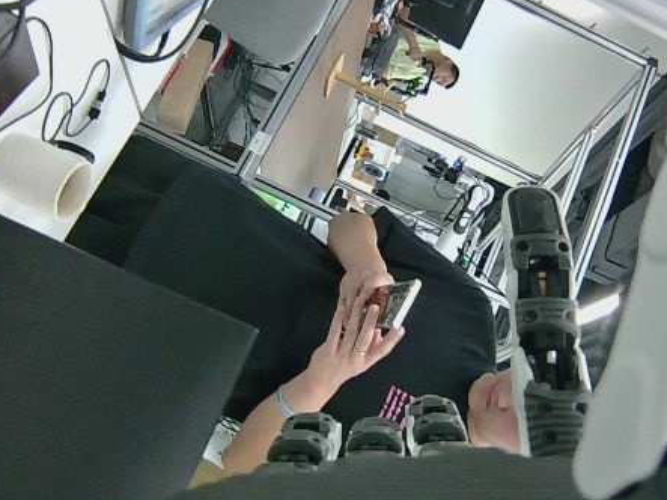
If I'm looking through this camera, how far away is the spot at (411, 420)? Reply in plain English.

About 228 millimeters from the camera.

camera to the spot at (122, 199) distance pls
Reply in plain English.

Roughly 1196 millimeters.

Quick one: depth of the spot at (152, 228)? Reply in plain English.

Estimated at 1168 millimeters.

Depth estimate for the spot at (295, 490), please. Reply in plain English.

90 millimeters.

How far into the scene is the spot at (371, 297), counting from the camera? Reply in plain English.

Somewhere near 1039 millimeters.

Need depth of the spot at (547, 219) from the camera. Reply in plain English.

Somewhere near 203 millimeters.

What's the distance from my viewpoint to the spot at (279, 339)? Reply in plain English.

Looks like 1163 millimeters.

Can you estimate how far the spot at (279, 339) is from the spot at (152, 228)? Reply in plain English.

Looks like 274 millimeters.

